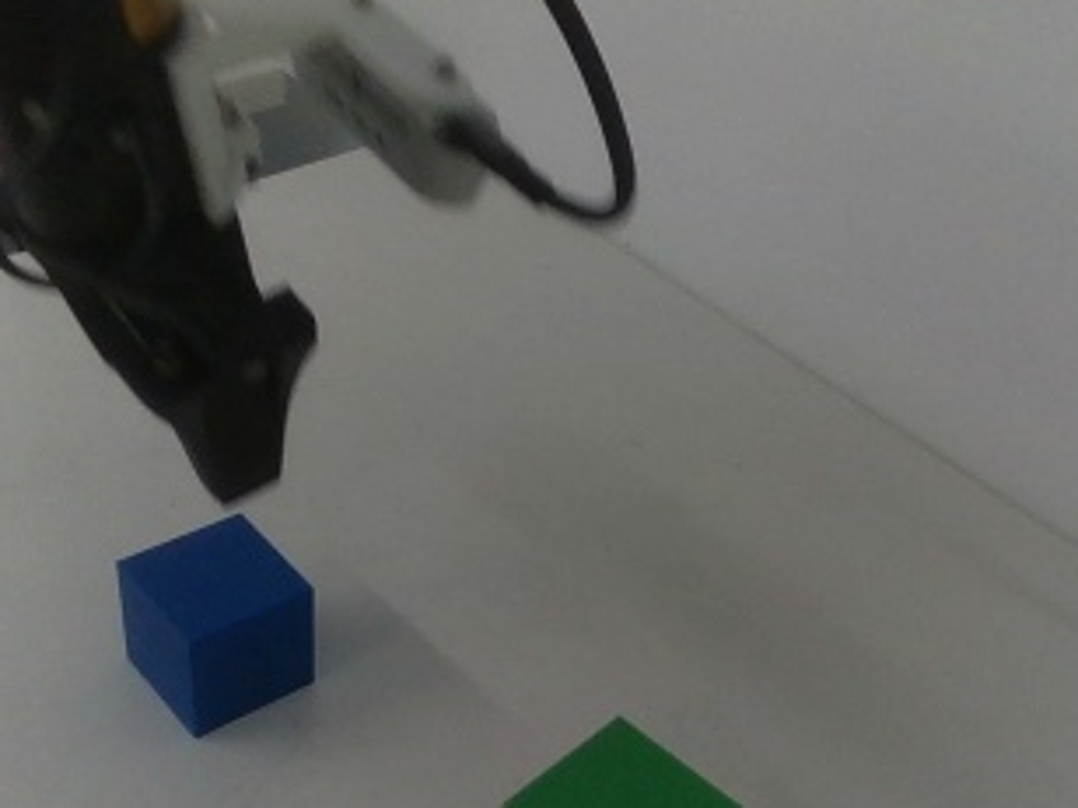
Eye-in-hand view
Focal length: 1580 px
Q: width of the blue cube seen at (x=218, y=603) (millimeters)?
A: 71
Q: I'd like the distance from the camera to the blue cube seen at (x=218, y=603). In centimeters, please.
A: 56.2
